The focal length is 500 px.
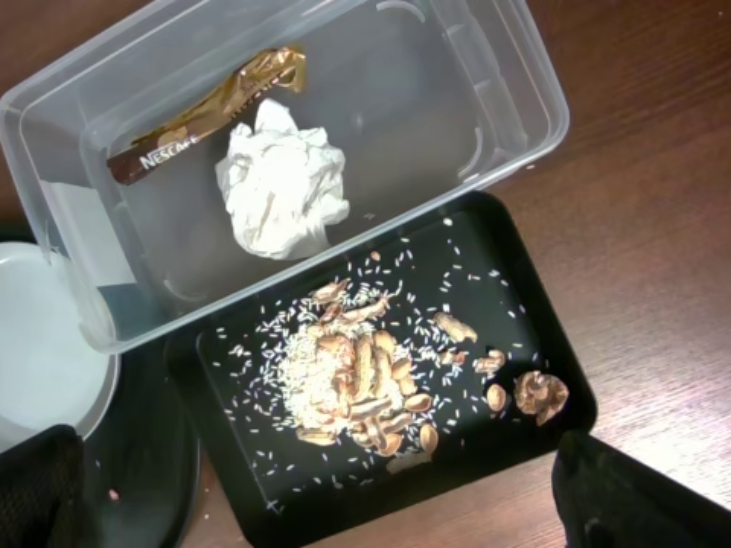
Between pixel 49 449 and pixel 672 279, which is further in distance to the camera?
pixel 672 279

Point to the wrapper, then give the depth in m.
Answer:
(200, 110), 0.373 m

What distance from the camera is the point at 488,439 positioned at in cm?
38.5

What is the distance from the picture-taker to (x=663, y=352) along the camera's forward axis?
0.380 m

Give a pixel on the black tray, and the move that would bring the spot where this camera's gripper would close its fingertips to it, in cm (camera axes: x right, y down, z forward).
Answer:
[518,306], offset (12.3, -1.0, 28.9)

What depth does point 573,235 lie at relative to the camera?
38.1cm

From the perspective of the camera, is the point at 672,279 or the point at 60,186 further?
the point at 672,279

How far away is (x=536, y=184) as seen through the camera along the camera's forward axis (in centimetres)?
38.1

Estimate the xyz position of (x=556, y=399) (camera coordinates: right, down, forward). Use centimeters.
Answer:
(13.5, 9.0, 36.8)

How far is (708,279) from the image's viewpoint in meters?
0.378

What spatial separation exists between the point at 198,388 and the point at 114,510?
0.445ft

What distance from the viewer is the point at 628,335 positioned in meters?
0.381

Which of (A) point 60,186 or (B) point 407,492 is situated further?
(B) point 407,492

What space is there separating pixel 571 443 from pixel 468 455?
1.030 feet

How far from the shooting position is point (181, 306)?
392 mm

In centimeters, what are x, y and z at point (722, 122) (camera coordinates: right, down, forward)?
(25.2, -10.8, 37.5)

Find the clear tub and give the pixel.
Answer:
(472,92)

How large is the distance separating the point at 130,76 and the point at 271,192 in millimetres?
133

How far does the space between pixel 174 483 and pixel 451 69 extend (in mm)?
402

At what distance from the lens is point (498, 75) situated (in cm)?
37.5
